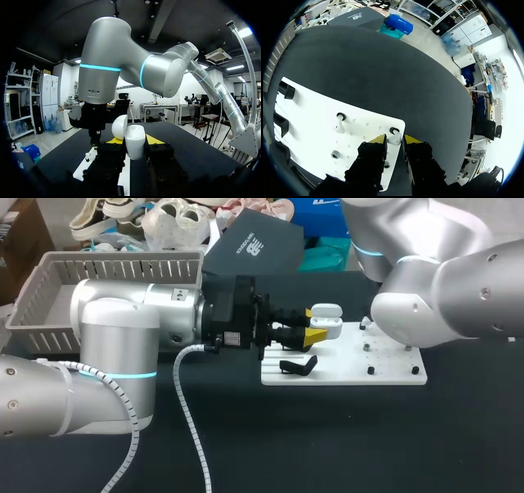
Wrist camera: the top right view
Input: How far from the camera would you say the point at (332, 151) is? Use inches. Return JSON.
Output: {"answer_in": 3.5}
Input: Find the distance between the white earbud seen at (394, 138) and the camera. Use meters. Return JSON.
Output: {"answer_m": 0.091}
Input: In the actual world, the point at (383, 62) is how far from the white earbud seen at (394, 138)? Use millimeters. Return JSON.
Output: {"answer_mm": 132}
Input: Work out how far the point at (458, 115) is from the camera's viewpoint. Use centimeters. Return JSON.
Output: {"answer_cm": 22.7}
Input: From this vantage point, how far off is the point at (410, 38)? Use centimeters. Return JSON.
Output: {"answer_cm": 130.2}
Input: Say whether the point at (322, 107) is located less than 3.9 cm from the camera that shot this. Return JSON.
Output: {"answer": false}
